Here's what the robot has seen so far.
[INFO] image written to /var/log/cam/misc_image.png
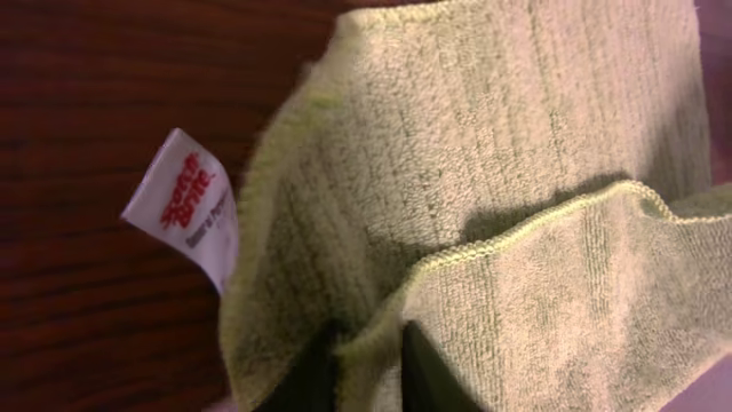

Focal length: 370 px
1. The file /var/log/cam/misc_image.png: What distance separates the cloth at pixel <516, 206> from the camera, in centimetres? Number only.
13.9
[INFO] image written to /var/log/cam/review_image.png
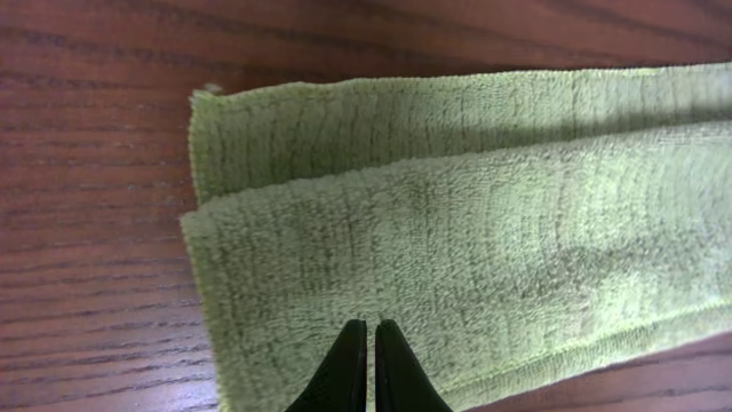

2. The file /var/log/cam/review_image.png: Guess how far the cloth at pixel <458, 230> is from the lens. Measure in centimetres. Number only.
13.4
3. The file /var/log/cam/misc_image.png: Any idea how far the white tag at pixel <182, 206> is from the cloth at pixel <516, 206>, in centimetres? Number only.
11.2
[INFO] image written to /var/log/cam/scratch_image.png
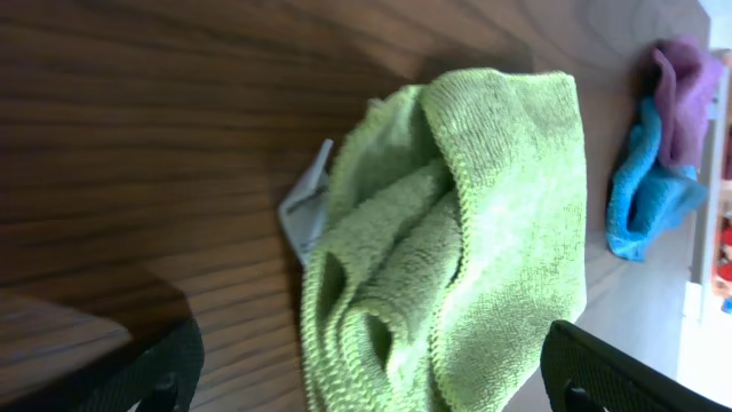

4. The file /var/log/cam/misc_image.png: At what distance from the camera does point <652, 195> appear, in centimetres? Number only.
18.2
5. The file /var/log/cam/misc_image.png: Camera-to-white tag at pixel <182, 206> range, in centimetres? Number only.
8.4
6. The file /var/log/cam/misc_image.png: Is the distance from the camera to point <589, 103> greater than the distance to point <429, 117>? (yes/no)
yes
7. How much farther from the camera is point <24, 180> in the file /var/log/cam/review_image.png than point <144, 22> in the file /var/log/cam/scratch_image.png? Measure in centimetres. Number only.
2.7
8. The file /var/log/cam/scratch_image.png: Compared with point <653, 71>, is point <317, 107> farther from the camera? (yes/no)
no
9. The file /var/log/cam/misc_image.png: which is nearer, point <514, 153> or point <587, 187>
point <514, 153>
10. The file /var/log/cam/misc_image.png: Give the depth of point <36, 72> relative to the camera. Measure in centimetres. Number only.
7.1
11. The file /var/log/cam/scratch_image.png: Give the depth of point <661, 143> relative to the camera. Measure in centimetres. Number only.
37.2
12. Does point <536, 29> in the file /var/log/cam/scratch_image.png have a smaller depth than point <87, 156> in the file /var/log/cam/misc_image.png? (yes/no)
no
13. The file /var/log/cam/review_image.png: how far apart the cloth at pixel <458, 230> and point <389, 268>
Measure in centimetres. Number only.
2.9
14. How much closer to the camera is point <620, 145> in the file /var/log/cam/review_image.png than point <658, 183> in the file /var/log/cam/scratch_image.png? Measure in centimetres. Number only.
19.5
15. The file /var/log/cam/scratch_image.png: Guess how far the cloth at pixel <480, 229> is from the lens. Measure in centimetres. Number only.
12.7
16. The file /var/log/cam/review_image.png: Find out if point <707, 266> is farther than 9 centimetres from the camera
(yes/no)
yes
